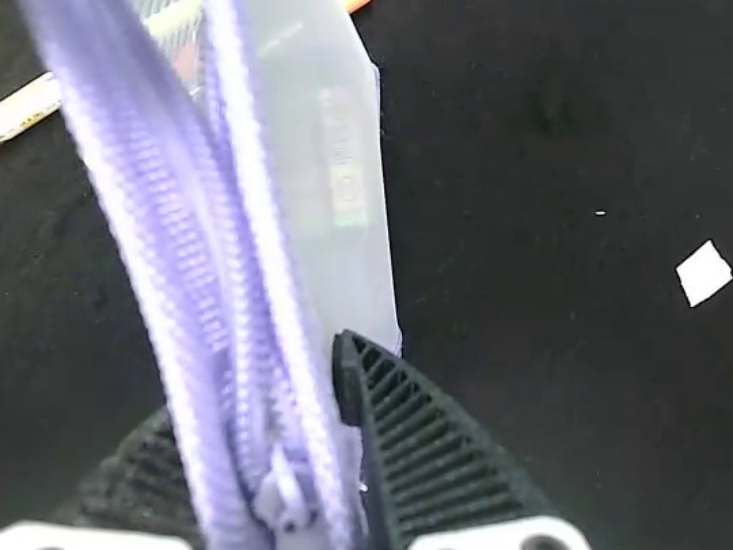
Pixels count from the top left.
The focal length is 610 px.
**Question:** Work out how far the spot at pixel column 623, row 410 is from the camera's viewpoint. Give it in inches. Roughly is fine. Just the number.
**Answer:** 11

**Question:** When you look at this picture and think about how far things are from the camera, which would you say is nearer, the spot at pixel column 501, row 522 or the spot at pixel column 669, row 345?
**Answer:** spot at pixel column 501, row 522

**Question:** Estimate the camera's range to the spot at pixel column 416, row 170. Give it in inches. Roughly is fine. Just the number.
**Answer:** 11

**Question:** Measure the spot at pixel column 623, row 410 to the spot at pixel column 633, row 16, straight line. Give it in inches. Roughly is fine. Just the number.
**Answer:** 7

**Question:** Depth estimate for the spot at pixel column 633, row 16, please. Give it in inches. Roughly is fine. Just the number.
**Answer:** 11

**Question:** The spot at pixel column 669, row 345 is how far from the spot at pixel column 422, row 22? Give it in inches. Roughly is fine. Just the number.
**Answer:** 7

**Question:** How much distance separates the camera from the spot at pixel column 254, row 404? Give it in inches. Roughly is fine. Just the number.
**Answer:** 4

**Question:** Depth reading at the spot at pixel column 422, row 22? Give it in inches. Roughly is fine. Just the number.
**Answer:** 11

